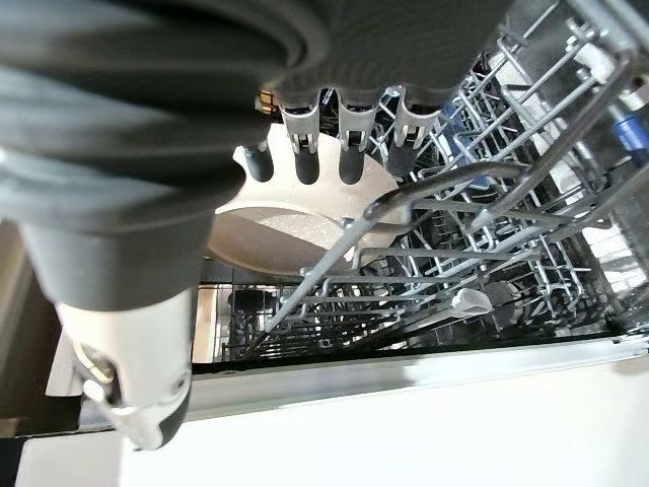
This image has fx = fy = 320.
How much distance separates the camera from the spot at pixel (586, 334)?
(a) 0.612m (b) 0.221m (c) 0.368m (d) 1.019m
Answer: c
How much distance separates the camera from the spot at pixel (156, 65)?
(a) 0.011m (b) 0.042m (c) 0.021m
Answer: b
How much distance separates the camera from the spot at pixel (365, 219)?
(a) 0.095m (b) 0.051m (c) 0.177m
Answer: a
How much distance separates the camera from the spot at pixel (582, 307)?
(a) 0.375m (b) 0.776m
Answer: a
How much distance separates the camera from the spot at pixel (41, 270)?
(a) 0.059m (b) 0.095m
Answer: a
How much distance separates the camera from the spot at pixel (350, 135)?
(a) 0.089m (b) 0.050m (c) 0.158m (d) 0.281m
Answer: c
